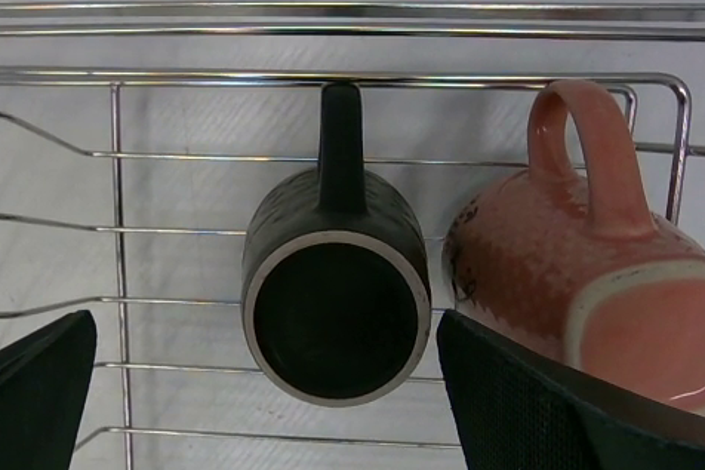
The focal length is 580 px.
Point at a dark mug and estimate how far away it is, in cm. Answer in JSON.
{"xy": [336, 294], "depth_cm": 15.3}
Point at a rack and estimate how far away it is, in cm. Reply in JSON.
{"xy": [99, 21], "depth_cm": 24.2}
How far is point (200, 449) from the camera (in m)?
0.283
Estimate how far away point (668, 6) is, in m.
0.220
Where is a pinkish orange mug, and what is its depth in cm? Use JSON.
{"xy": [560, 258], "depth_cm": 15.0}
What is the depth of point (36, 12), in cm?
24.3
